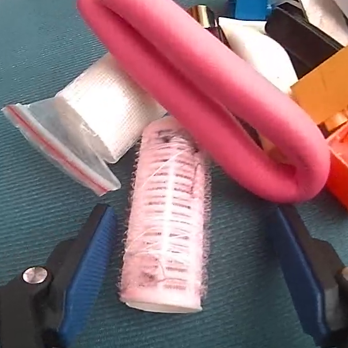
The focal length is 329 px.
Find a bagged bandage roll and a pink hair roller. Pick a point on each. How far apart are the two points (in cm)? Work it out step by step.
Bagged bandage roll: pixel (93, 119), depth ≈ 11.2 cm
Pink hair roller: pixel (165, 221), depth ≈ 10.0 cm
Offset across the image ≈ 4.2 cm
Depth offset = 11.2 − 10.0 = 1.2 cm
Distance = √(offset across the image² + depth offset²) = √(4.2² + 1.2²) = 4.4 cm
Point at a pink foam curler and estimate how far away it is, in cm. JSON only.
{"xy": [200, 87], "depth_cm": 10.0}
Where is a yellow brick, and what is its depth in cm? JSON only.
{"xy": [339, 77], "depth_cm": 11.4}
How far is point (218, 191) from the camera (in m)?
0.132
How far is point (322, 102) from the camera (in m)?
0.119
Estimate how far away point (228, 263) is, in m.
0.114
